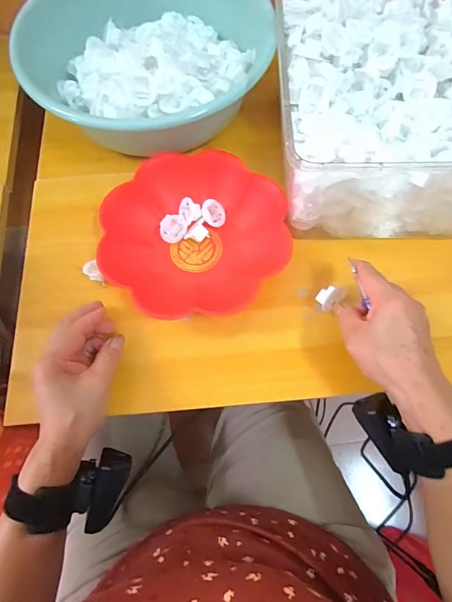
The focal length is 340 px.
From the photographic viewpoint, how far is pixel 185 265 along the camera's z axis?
0.398m

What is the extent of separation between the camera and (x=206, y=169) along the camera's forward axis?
405 millimetres

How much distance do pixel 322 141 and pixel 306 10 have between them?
16.0 cm

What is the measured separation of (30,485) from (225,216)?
1.074ft

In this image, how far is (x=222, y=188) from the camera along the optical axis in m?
0.411

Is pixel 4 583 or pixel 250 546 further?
pixel 250 546

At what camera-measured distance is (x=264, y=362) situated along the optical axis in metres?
0.362

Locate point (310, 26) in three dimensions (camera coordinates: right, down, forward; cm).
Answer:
(9.1, -29.5, 37.0)

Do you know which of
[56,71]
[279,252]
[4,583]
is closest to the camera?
[4,583]

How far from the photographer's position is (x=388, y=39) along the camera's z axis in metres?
0.377

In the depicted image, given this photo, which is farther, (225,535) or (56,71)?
(56,71)

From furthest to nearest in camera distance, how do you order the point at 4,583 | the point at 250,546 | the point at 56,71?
the point at 56,71
the point at 250,546
the point at 4,583

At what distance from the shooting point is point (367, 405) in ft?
1.080

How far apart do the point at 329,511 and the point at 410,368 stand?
237 mm

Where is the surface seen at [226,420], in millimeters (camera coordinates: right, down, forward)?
(0, 168, 485)

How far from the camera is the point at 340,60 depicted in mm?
380

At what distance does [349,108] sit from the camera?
384 millimetres

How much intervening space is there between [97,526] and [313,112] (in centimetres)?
48.2

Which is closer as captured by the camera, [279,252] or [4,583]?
[4,583]

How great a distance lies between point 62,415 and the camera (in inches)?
11.25

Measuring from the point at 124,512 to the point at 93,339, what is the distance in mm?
207

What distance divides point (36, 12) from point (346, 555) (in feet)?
2.198

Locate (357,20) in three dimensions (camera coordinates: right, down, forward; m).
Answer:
(0.142, -0.304, 0.373)
